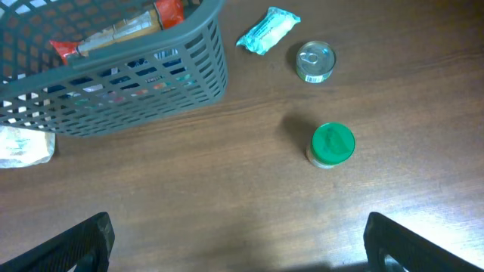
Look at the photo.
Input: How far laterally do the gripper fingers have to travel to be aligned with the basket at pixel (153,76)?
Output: left by 11.2 cm
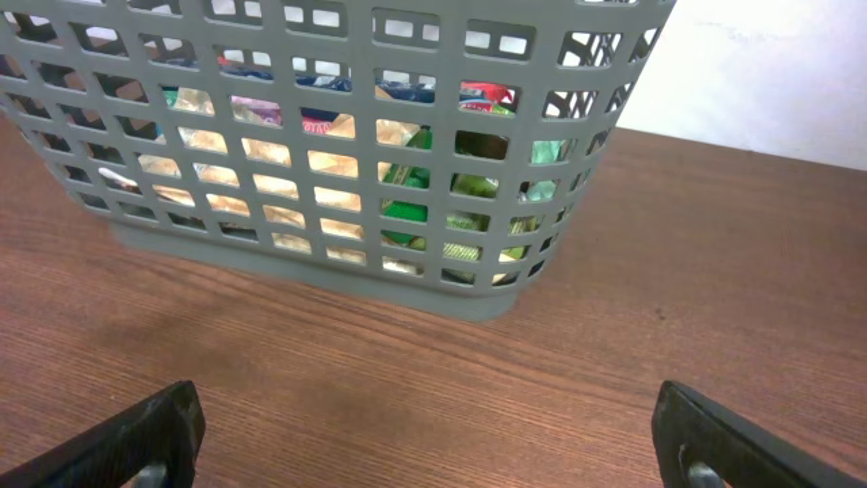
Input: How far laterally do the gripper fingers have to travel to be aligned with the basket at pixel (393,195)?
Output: left by 1.9 cm
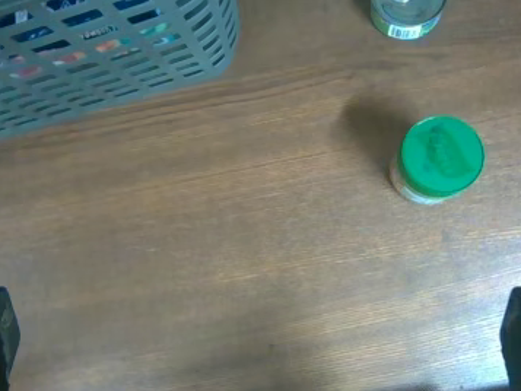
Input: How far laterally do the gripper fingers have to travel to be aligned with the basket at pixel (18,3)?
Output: left by 12.9 cm
